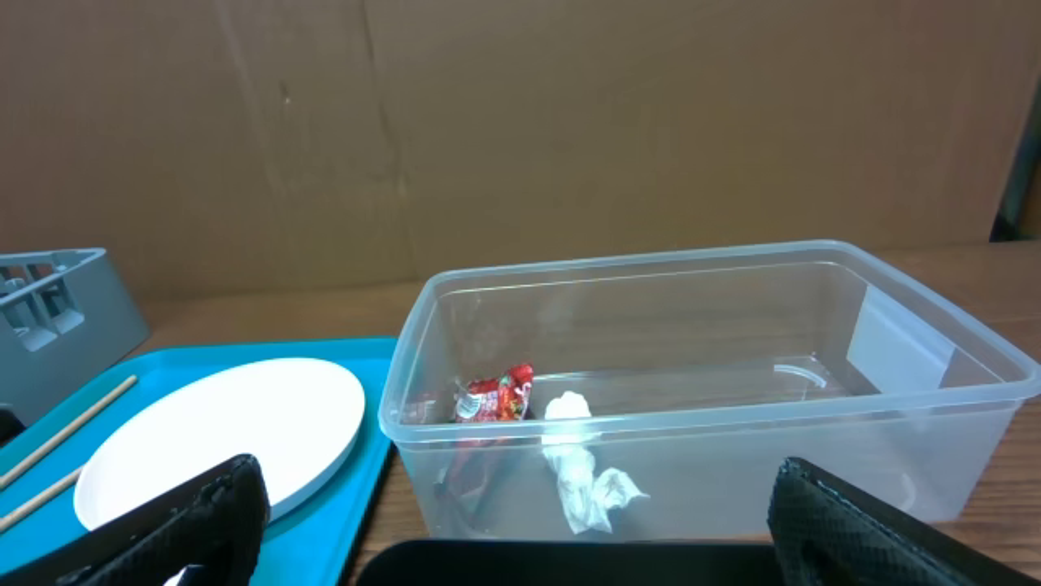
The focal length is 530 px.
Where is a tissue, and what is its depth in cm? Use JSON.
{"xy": [591, 495], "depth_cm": 27.9}
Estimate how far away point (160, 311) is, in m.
0.642
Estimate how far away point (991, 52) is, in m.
0.527
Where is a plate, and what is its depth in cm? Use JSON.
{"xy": [277, 409], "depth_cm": 42.4}
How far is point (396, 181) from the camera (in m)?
0.598
